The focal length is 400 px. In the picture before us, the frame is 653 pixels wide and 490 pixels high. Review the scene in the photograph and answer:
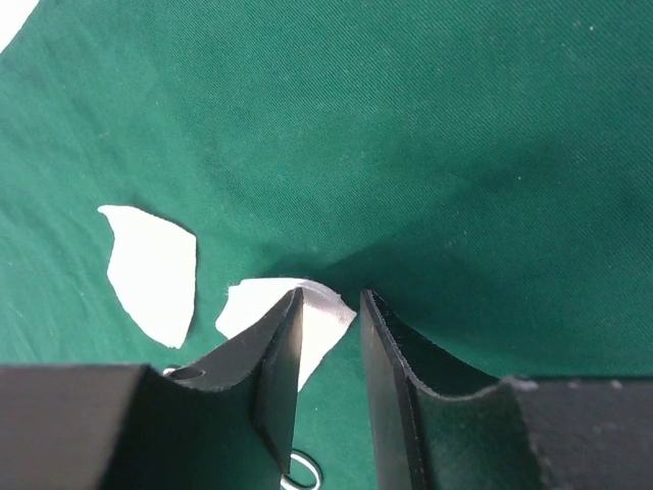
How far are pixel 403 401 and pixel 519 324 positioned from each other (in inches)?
3.15

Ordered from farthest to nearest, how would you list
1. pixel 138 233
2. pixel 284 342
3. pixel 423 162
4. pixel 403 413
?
pixel 138 233
pixel 423 162
pixel 284 342
pixel 403 413

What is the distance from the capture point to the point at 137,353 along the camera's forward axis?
24.5 cm

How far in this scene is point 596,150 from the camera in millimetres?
100

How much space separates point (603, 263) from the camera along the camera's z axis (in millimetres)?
109

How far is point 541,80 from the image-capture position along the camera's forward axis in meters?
0.100

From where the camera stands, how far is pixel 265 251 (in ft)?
0.541

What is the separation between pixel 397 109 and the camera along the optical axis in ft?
0.391

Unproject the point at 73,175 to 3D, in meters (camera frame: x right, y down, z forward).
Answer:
(-0.136, -0.040, 0.207)

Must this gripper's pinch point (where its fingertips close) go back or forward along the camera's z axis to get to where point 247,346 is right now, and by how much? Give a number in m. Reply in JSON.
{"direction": "back", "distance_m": 0.057}

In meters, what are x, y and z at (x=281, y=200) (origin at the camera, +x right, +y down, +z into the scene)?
(-0.020, -0.019, 0.152)

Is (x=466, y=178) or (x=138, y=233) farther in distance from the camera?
(x=138, y=233)

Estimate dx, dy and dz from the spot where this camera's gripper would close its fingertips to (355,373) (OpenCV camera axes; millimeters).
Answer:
(10, 33, 18)

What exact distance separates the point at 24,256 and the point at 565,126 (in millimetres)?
316

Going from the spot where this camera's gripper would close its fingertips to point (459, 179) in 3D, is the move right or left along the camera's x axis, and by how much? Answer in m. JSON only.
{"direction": "right", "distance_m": 0.038}

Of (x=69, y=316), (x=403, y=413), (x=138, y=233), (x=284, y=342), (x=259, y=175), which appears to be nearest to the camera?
(x=403, y=413)

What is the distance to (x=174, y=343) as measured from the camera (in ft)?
0.708

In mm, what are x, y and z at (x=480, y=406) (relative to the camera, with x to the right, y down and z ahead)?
(14, 15, 39)

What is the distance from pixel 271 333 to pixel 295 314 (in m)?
0.024

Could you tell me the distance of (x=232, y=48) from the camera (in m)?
0.137

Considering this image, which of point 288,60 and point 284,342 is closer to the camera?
point 284,342

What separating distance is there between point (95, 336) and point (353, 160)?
0.226 metres

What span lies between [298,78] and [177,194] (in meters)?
0.080

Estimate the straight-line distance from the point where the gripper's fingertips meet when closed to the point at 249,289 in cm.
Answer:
4.2

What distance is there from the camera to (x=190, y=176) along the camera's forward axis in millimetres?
168

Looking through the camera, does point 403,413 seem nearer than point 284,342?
Yes
